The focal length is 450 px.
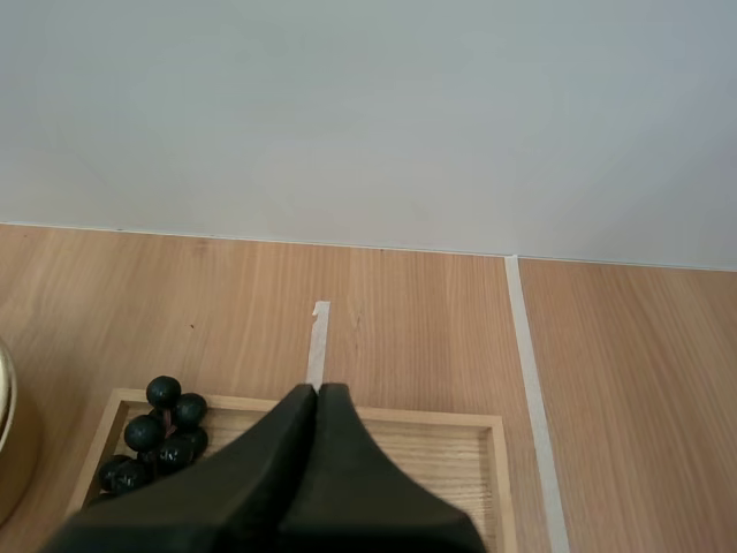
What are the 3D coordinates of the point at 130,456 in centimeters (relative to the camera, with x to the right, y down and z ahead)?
(-15.4, 11.2, 28.3)

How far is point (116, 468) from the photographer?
251 mm

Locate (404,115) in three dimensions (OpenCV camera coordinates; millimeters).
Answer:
(21, -106, 286)

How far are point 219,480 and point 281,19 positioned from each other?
0.245 meters

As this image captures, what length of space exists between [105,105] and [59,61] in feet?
0.105

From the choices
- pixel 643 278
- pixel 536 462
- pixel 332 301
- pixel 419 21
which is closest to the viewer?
pixel 419 21

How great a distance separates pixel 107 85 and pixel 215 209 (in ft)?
0.386

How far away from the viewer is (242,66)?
26.2 centimetres

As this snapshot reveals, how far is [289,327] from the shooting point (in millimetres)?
353

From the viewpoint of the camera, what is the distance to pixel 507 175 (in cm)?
32.5

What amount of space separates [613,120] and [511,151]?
64mm

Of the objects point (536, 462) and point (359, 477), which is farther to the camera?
point (536, 462)

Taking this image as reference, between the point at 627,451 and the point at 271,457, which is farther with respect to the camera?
the point at 627,451

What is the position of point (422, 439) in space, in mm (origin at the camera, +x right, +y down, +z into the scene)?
(34, 107, 301)

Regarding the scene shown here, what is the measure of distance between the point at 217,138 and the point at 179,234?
12.5cm

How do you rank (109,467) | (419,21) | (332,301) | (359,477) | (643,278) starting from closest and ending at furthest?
(359,477) → (419,21) → (109,467) → (332,301) → (643,278)

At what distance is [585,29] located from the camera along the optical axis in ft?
0.771

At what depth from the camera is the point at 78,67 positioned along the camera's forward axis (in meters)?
0.265

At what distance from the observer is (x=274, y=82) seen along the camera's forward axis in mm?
269

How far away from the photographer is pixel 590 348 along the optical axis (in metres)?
0.355

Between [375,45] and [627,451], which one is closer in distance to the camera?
[375,45]

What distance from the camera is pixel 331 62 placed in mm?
257

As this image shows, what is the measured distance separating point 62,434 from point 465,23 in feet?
1.181
